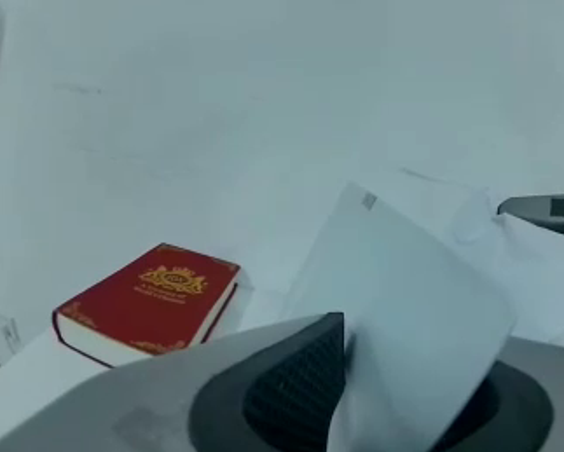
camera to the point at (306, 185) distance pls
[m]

0.487m.

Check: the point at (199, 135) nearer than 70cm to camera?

Yes.

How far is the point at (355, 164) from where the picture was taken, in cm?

46.8cm.

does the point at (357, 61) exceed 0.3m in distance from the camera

Yes.

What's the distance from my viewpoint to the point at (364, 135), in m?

0.452m.

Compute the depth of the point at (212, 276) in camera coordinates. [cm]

46.8cm.

